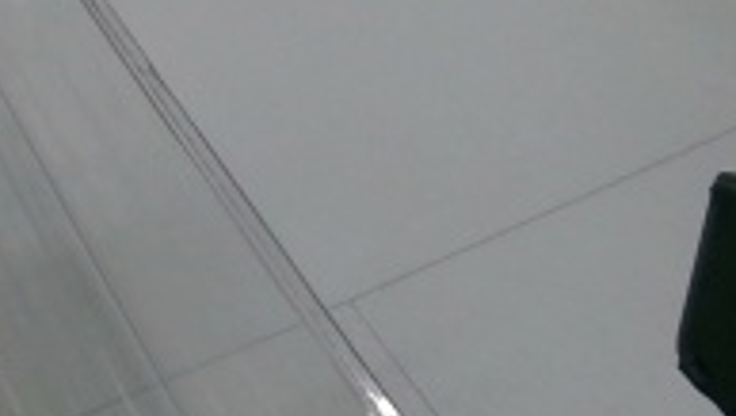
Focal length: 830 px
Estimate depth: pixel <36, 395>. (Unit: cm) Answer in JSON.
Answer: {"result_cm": 16.0}
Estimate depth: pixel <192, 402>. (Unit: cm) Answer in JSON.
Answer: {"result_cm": 16.8}
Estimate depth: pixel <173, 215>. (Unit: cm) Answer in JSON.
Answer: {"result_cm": 20.1}
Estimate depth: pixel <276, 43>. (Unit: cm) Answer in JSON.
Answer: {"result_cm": 25.7}
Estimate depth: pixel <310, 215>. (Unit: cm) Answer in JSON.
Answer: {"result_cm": 21.2}
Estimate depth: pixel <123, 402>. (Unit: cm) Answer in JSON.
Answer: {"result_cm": 16.3}
